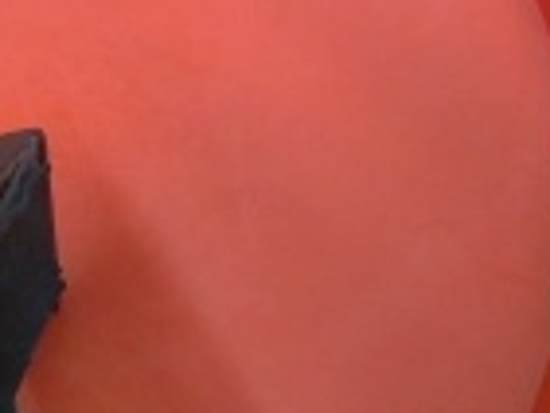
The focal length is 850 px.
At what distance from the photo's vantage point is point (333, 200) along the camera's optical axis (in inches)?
3.71

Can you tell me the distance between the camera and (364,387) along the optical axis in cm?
8.8

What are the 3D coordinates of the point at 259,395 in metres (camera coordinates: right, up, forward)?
(-0.002, -0.019, 0.089)

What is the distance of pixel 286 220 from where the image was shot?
0.094 m

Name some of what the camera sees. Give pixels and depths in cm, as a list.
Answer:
- plate (40, 87): 10.0 cm

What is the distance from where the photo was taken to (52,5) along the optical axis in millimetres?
104

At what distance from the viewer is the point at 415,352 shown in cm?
8.9

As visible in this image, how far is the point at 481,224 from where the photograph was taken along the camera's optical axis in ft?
0.301

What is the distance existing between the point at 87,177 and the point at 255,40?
0.083 feet

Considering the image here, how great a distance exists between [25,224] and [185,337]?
21 mm

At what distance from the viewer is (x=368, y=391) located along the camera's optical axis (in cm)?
8.8

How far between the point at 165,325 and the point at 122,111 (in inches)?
1.01

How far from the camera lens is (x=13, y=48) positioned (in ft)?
0.335

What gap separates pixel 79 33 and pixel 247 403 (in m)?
0.048

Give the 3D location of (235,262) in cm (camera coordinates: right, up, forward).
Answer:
(-0.4, -0.6, 9.3)
